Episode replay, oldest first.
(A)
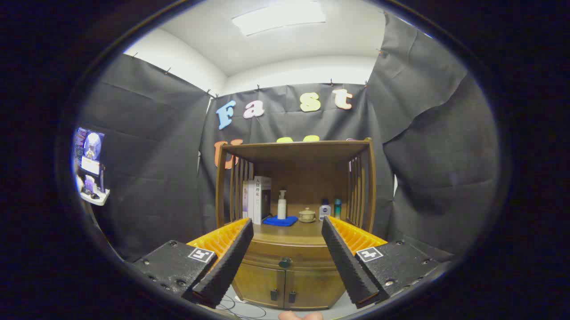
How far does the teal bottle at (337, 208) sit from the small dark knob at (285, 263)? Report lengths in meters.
~0.443 metres
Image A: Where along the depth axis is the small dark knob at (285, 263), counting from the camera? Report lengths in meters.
~0.344 metres
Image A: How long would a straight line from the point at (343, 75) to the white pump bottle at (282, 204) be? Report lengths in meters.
~2.067 metres
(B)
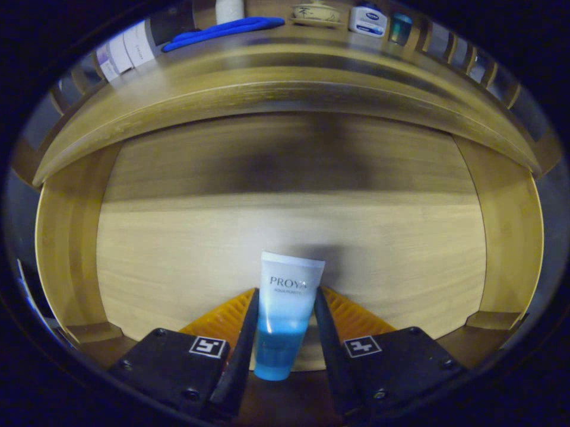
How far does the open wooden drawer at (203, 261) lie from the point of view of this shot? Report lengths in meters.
~0.142 metres
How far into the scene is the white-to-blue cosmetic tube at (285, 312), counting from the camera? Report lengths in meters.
~0.113 metres
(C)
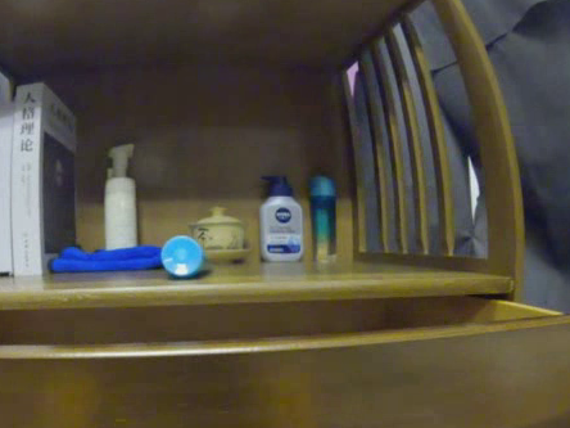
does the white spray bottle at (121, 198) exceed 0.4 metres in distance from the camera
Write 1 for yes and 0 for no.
1
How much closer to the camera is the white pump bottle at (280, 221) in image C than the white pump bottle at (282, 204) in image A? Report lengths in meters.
0.132 metres
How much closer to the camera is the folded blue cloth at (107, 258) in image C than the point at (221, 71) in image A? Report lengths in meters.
1.621 metres
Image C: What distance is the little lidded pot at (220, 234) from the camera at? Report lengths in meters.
~0.521 metres
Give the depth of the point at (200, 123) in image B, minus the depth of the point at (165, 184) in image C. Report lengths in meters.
-0.405 metres
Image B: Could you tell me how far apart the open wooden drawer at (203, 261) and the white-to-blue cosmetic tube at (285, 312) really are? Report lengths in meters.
~0.079 metres
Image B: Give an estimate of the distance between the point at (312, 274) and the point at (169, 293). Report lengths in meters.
~0.127 metres
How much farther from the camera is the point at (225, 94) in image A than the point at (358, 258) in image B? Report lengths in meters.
1.336 metres
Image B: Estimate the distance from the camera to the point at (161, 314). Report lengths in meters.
~0.125 metres
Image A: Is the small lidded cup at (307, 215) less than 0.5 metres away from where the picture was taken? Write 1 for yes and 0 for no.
0
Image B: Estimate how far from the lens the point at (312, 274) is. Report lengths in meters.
~0.120 metres
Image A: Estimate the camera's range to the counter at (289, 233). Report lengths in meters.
~0.503 metres
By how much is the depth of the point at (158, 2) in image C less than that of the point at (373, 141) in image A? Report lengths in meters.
0.586 metres
